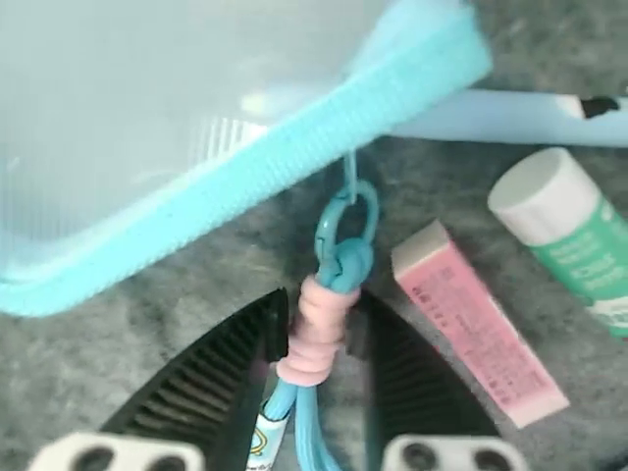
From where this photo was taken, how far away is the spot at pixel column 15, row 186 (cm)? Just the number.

11.6

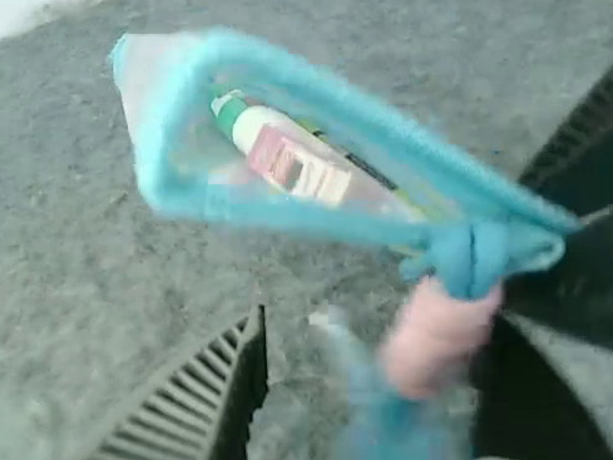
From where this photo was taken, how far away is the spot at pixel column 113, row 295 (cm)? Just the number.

25.5

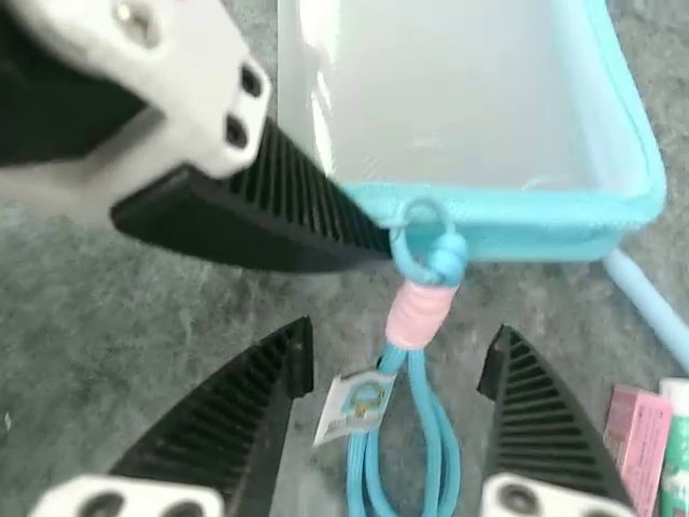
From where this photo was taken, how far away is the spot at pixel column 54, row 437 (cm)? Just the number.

17.5

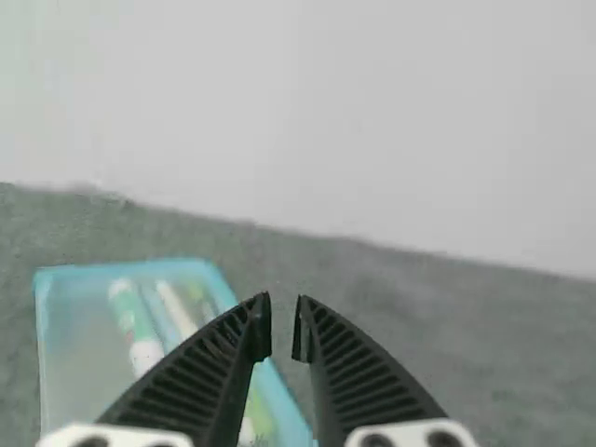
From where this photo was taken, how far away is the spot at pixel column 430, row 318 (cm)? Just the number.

33.8

